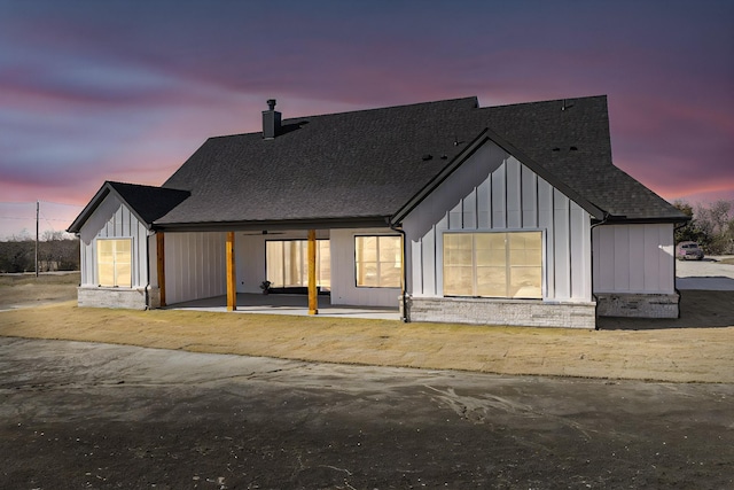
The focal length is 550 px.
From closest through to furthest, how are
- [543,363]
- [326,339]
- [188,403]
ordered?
[188,403] → [543,363] → [326,339]

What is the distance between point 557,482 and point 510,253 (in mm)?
10019

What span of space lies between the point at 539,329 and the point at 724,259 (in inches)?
1846

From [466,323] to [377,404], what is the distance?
7.67 m

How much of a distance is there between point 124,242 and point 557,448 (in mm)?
18182

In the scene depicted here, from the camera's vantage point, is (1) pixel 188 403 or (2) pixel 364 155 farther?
(2) pixel 364 155

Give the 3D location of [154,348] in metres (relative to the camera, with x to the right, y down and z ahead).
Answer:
(-5.13, 2.49, 13.21)

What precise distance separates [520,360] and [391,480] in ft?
20.0

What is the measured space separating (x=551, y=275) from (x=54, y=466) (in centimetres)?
1208

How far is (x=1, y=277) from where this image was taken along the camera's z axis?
126ft

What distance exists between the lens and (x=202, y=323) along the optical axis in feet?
55.2

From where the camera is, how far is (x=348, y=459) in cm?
616

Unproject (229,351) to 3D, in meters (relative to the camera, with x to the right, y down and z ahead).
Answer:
(-3.14, 2.44, 12.55)

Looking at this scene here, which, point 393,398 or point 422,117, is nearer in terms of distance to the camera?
point 393,398

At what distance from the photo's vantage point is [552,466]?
5848mm

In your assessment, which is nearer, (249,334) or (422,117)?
(249,334)

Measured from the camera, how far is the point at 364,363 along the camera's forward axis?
36.7 feet

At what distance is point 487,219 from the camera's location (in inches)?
601

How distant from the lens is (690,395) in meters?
8.45

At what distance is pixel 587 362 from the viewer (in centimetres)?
1078

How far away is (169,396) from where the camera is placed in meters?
8.92

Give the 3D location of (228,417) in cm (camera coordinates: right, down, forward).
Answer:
(-196, 243, 775)

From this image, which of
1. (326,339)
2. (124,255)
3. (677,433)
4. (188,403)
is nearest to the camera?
(677,433)
